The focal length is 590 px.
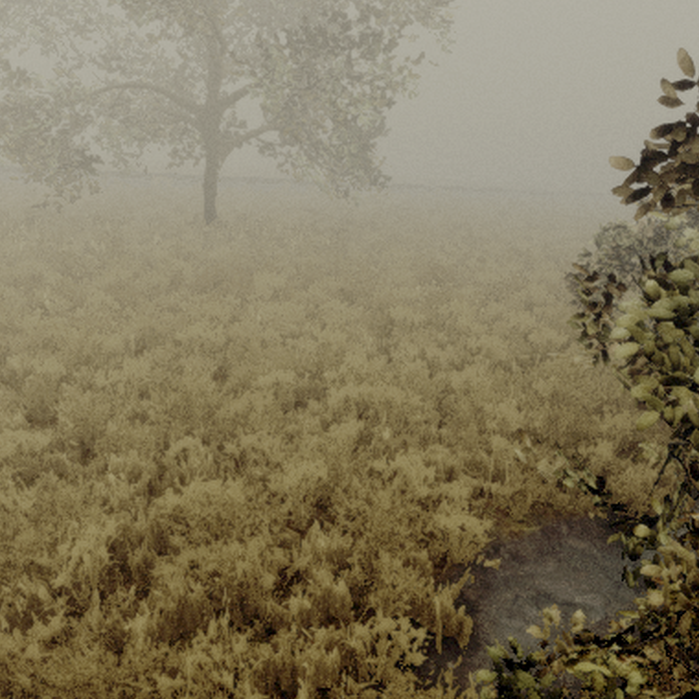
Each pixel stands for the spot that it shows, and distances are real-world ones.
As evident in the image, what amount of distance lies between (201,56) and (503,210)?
1742cm

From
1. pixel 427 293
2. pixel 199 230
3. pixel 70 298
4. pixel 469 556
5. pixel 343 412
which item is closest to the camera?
pixel 469 556

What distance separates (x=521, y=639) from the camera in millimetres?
3964

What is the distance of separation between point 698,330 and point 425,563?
2.51 metres

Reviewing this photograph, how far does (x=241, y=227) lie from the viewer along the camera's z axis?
1830cm

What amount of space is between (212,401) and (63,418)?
145 centimetres

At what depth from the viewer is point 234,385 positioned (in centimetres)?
703

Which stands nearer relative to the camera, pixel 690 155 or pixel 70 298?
pixel 690 155

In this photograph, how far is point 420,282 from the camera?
13.5 meters

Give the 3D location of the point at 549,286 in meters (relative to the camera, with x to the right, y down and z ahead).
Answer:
(4.92, -1.53, 14.10)

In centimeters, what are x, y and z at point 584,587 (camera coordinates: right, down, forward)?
(190, 192, 447)

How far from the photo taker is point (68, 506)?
461 centimetres

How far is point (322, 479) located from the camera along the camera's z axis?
5.23 m

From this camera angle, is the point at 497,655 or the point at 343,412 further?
the point at 343,412

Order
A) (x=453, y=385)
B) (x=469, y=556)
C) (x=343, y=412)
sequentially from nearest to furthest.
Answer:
(x=469, y=556) → (x=343, y=412) → (x=453, y=385)

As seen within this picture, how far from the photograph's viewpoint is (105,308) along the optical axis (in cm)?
1030

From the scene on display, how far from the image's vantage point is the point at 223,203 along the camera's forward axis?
87.1ft

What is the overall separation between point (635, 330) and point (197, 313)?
23.5ft

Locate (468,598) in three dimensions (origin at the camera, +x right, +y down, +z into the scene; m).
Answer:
(0.91, 1.90, 4.30)

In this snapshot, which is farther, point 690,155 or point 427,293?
point 427,293

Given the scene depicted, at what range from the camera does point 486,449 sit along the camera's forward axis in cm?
612

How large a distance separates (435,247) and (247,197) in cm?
1312

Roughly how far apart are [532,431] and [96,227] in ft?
45.0
